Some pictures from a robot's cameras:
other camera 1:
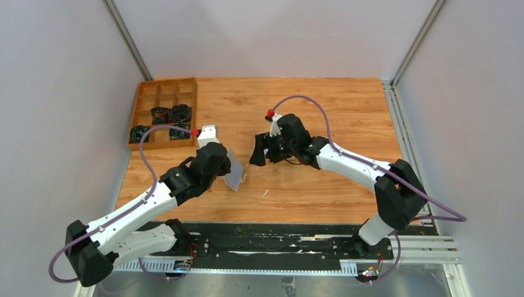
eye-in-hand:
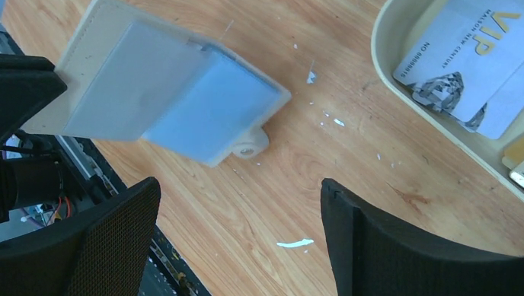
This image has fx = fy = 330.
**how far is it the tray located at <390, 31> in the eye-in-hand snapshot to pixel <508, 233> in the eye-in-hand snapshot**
144 mm.

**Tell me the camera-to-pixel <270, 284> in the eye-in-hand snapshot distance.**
291 mm.

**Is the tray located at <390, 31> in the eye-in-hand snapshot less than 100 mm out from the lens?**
No.

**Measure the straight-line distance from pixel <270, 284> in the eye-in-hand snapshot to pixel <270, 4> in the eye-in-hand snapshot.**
241 mm.

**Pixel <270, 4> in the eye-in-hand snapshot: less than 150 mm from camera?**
No.

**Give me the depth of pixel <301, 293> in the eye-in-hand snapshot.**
276 mm.

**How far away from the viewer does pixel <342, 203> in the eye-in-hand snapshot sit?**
112 mm.

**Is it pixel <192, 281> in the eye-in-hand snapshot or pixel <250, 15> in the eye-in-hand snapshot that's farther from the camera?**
Pixel <192, 281> in the eye-in-hand snapshot.

